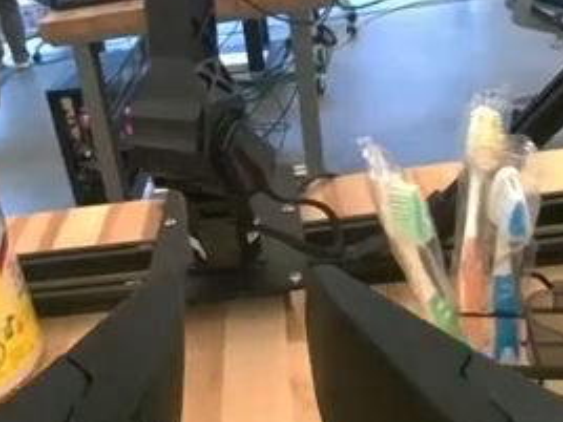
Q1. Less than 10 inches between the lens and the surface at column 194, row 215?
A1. No.

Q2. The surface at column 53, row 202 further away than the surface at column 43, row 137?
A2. No.

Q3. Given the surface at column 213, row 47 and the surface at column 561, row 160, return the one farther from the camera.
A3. surface at column 561, row 160

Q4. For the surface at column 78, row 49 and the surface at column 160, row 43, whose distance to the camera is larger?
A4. surface at column 78, row 49

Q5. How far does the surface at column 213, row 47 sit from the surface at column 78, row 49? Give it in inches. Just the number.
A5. 53.5

